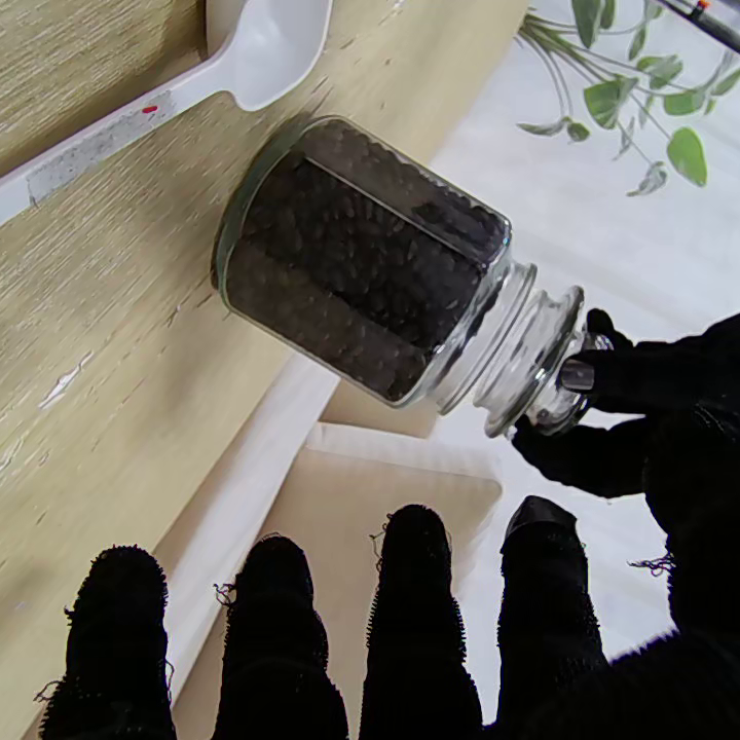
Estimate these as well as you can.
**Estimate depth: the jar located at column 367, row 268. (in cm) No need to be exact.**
From where the picture was taken, the jar located at column 367, row 268 is about 25 cm away.

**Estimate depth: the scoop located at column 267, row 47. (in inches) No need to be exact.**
The scoop located at column 267, row 47 sits 7 in from the camera.

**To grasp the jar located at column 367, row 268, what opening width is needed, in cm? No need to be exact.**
To grasp the jar located at column 367, row 268, the gripper must open about 11 cm.

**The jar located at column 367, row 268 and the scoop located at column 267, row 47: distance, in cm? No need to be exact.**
The jar located at column 367, row 268 and the scoop located at column 267, row 47 sit about 10 cm from each other.

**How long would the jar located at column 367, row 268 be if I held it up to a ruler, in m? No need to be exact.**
The estimated length of the jar located at column 367, row 268 is 0.17 m.

